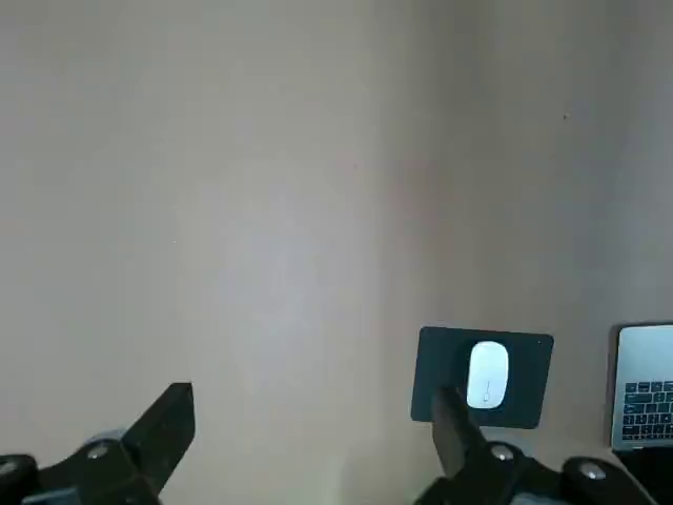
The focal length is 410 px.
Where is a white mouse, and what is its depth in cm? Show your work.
Position in the image: (489, 360)
Edge pixels: (484, 408), (491, 341)
Size in pixels = sqrt((491 - 484)^2 + (408 - 341)^2) = 67 px
Physical size: about 10.8 cm
Distance from the camera = focal length * physical size / size in pixels = 410 * 10.8 / 67 = 66.1 cm
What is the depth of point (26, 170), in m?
0.60
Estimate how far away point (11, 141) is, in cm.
59.0
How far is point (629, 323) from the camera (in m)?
0.61
